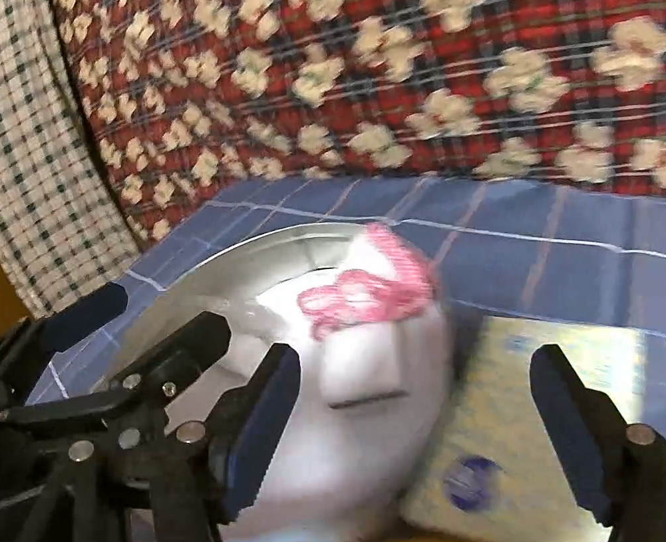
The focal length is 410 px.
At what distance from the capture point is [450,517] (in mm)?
144

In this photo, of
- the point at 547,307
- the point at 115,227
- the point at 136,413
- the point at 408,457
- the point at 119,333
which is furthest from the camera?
the point at 115,227

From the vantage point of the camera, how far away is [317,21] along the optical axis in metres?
0.385

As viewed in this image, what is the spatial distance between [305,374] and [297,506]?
10.2 cm

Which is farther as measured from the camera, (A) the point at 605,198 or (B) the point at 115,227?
(B) the point at 115,227

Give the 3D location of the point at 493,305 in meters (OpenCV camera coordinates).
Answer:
(0.122, 0.028, 0.296)

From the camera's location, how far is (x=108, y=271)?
99.7cm

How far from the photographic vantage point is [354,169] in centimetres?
53.3

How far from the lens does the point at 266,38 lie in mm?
436

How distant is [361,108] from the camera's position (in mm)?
443

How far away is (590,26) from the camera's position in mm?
250

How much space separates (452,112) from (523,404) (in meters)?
0.319

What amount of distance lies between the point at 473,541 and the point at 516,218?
12.13 inches

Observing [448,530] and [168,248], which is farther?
[168,248]

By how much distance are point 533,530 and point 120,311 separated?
23.0 cm

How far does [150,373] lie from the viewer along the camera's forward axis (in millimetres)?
121

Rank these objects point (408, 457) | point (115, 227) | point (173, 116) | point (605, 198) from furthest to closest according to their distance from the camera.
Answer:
1. point (115, 227)
2. point (173, 116)
3. point (605, 198)
4. point (408, 457)

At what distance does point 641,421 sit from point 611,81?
0.950ft

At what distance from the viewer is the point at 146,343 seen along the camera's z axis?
1.063 feet

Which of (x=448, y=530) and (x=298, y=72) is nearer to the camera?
(x=448, y=530)

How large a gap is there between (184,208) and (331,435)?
75.5cm

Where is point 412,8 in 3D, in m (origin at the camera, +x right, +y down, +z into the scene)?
(0.065, -0.248, 0.324)

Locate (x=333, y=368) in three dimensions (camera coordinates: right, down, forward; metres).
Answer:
(-0.001, 0.063, 0.261)
